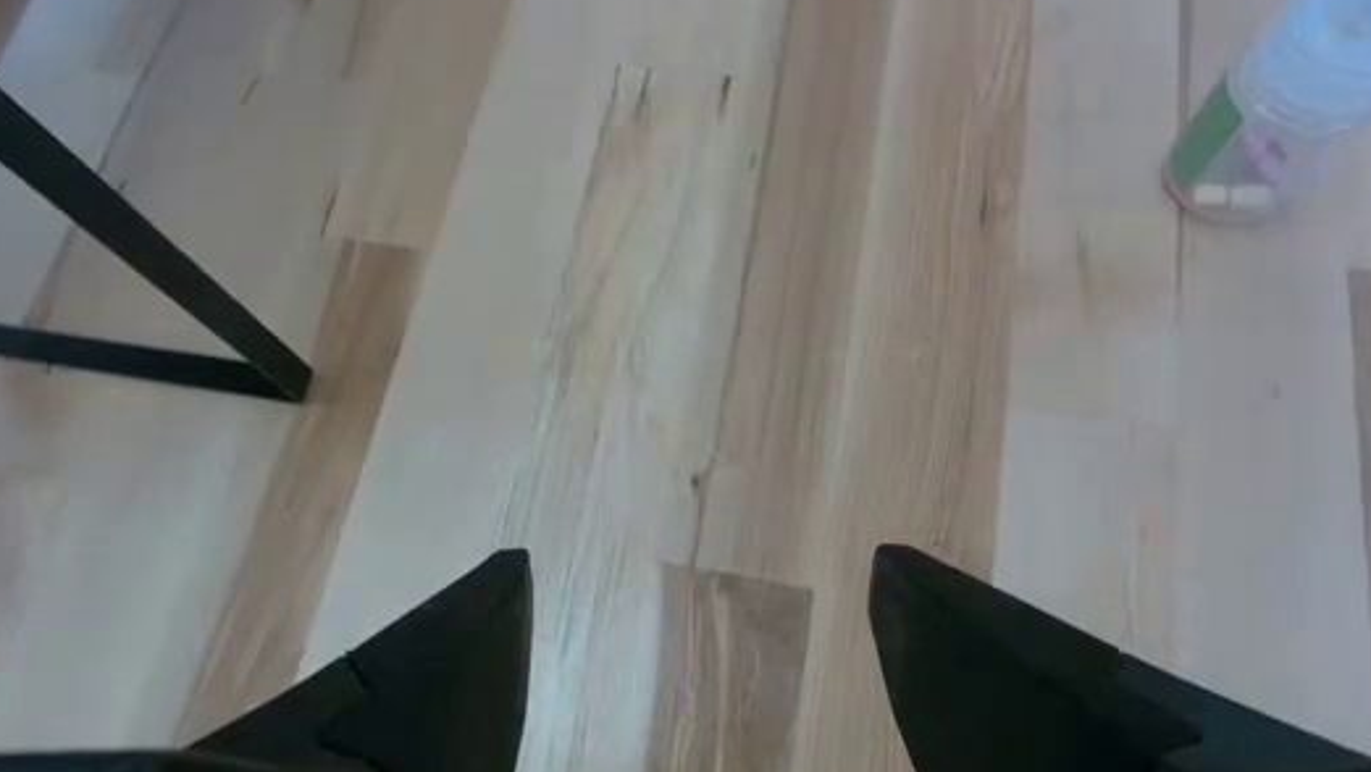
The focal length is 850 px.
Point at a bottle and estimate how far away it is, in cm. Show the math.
Pixel: (1353, 40)
Endpoints: (1257, 45), (1343, 131)
Apparent span = sqrt((1343 - 1257)**2 + (131 - 45)**2) = 122 px
Real span ~ 2.9 cm
Distance from the camera = focal length * real span / apparent span = 850 * 2.9 / 122 = 20.2 cm
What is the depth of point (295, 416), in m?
0.259
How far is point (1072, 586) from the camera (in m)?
0.217
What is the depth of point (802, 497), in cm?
23.3
